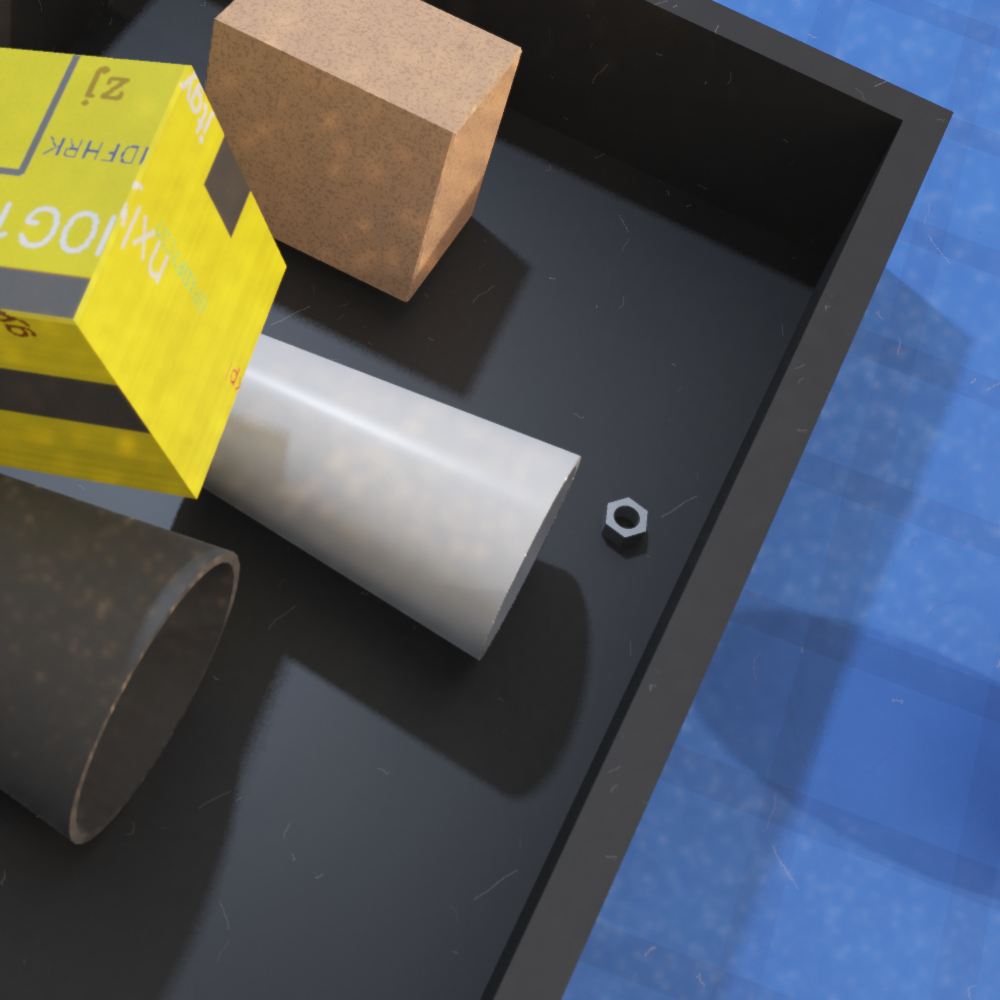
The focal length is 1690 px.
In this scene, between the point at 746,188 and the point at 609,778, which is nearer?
the point at 609,778

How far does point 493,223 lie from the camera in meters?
0.591

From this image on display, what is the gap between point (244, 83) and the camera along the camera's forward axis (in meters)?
0.521

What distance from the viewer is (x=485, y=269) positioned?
579 millimetres

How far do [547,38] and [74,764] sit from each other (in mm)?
314

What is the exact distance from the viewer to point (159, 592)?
40.6 cm

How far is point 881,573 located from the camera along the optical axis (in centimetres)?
54.8

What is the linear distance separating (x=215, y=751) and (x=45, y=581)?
0.297 ft

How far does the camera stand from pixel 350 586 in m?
0.508

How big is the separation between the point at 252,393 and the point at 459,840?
0.137m

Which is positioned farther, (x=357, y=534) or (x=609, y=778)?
(x=357, y=534)

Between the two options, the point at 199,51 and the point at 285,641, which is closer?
the point at 285,641

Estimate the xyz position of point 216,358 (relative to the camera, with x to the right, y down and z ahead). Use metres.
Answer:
(-0.069, -0.035, 0.414)

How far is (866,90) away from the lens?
1.814 feet

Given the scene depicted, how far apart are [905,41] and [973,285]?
0.404ft

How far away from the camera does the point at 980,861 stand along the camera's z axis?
1.645 ft

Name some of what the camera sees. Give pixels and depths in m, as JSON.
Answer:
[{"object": "cup", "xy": [391, 488], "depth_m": 0.461}, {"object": "nut", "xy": [628, 512], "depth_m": 0.535}]

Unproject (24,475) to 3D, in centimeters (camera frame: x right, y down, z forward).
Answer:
(-14.3, -0.7, 50.8)
